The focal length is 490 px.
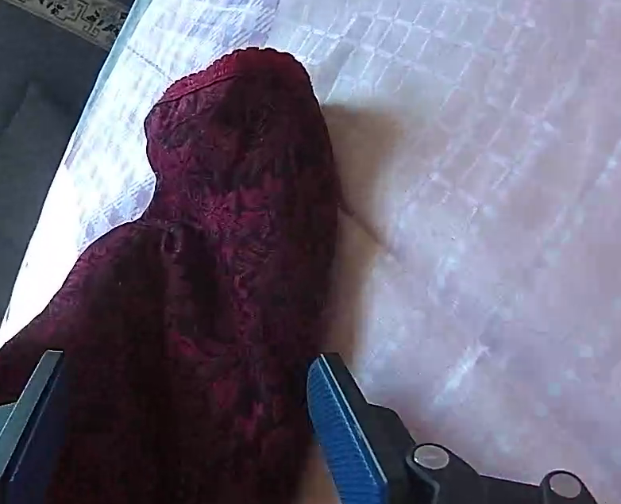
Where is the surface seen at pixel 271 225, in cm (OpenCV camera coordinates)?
(-1.3, -0.9, 15.8)

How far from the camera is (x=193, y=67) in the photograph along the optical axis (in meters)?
0.278

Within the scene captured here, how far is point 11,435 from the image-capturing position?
2.98 inches

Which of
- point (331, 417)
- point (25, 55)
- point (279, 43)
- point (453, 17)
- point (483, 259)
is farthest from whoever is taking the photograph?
point (25, 55)

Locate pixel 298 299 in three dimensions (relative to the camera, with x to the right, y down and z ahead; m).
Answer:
(-0.003, 0.015, 0.153)

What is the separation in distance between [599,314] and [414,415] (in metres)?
0.056

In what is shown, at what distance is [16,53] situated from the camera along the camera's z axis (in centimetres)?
88.9

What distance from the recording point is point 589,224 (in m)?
0.106

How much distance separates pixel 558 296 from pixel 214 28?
0.247 metres

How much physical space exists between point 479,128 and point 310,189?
0.059 metres

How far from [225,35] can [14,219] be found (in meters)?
0.966

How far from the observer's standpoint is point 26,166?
94.4 centimetres

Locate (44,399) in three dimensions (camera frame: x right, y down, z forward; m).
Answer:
(-0.055, 0.033, 0.090)

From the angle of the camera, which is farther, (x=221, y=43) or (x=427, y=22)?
(x=221, y=43)

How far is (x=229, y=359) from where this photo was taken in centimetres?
14.8

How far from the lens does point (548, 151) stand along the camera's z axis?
11.7 centimetres

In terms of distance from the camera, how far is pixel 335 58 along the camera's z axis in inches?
7.36

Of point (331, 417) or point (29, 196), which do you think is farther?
point (29, 196)

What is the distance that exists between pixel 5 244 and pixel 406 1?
1.201m

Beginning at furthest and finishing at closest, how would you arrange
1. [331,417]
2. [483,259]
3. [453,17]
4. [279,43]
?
[279,43], [453,17], [483,259], [331,417]

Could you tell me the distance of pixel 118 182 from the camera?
1.036 feet

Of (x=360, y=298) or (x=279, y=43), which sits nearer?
(x=360, y=298)
